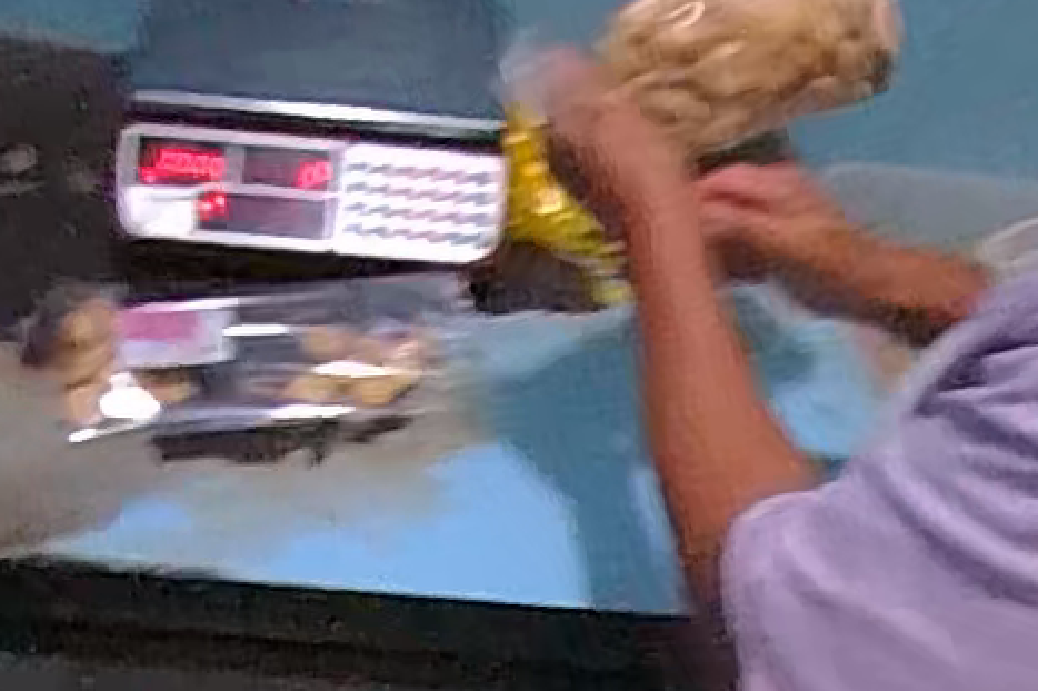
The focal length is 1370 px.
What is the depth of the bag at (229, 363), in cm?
96.6
